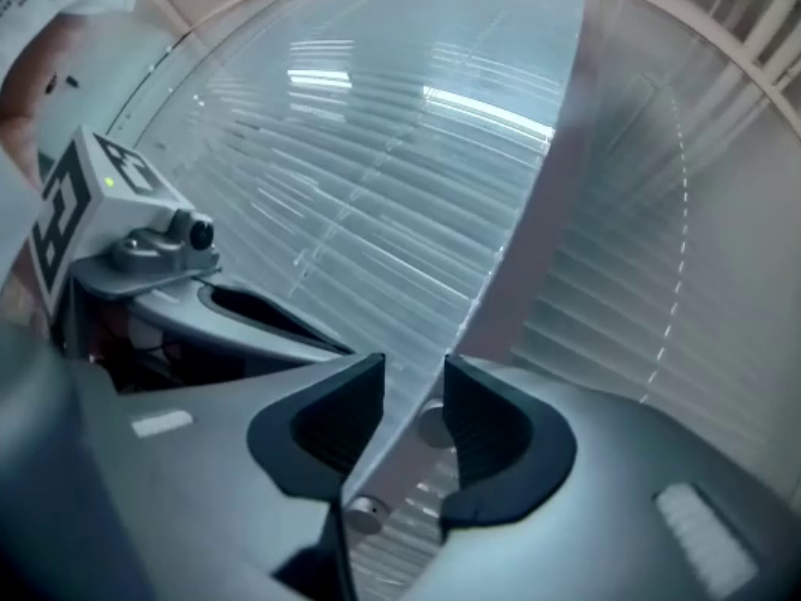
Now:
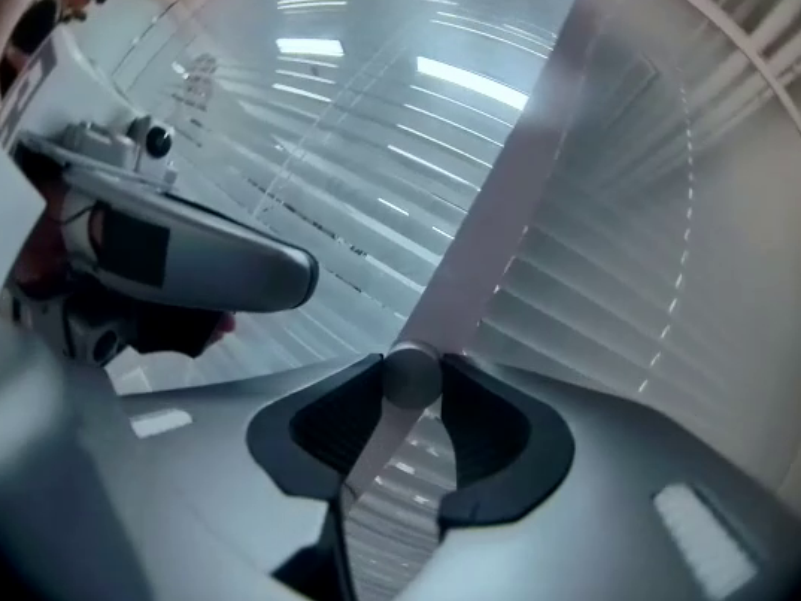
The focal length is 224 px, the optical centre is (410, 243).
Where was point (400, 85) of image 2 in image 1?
[412, 114]
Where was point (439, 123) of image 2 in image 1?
[452, 156]
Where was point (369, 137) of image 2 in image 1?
[388, 172]
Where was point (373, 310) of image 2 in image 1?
[402, 332]
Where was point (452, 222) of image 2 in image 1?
[469, 251]
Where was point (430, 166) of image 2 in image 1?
[446, 199]
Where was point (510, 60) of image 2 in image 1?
[516, 87]
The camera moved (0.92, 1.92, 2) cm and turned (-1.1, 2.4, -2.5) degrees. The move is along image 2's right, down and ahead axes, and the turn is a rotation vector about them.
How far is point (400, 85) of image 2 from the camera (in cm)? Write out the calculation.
Match in image 1: (412, 114)
Lens distortion: too large to triangulate
Depth by eye ≈ 18.3 cm
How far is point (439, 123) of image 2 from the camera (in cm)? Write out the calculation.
Match in image 1: (452, 156)
Lens distortion: too large to triangulate
Depth by eye ≈ 17.1 cm
